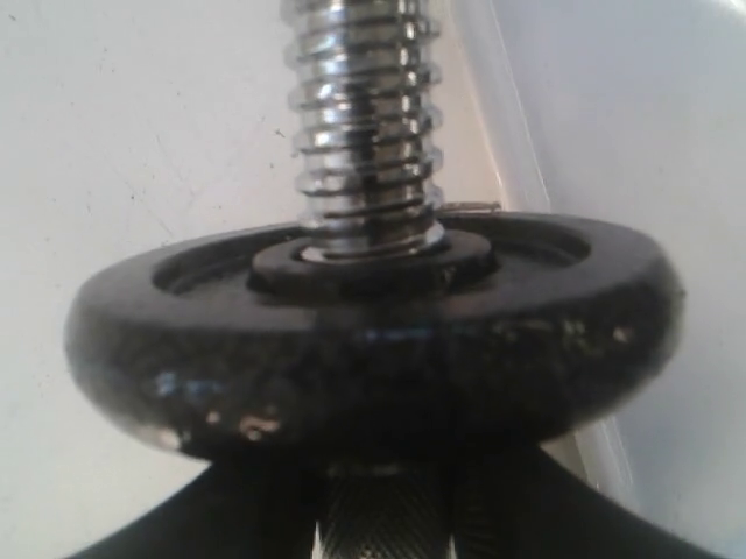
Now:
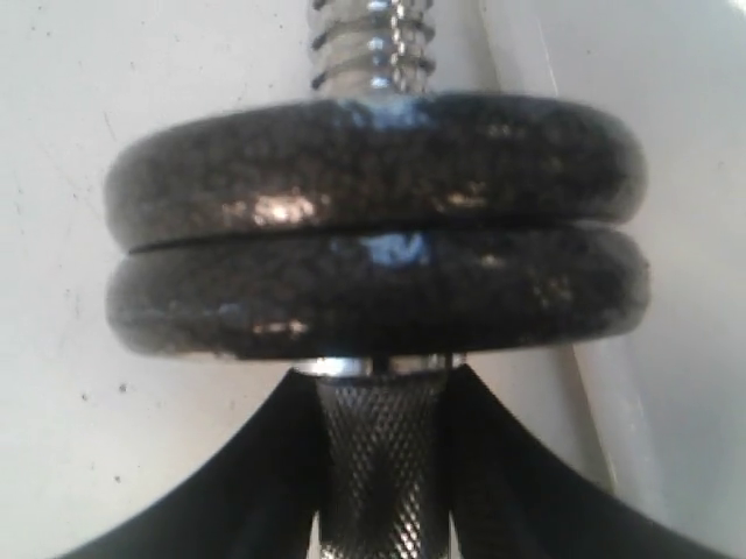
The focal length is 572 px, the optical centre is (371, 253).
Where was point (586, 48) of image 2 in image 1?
[539, 67]
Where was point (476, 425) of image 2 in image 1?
on the gripper
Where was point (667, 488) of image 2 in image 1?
[615, 438]
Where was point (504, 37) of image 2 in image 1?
[468, 61]
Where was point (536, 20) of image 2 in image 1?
[496, 45]
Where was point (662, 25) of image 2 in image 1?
[605, 45]
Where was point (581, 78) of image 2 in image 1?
[535, 93]
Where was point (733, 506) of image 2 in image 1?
[675, 454]
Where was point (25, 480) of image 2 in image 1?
[77, 434]
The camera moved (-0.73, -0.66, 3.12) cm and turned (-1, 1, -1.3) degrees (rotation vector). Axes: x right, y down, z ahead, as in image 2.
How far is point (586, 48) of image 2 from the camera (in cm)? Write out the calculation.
Match in image 1: (539, 67)
Lens distortion: small
Without the rotation = (539, 67) rotated by (1, -1, 1.3) degrees = (533, 61)
Disparity in x = 533 - 586 = -53 px
Pixels from centre = 533 - 371 = 162 px
Depth = (focal length × move right - pixels from centre × move ahead) / disparity = (572 × (-0.73) - 162 × 3.12) / (-53) = (-417.56 - 505.44) / (-53) = -923 / (-53) = 17.4 cm
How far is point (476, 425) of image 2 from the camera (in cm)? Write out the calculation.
Match in image 1: it moves with the camera, so can't triangulate
Estimated depth ≈ 9.0 cm
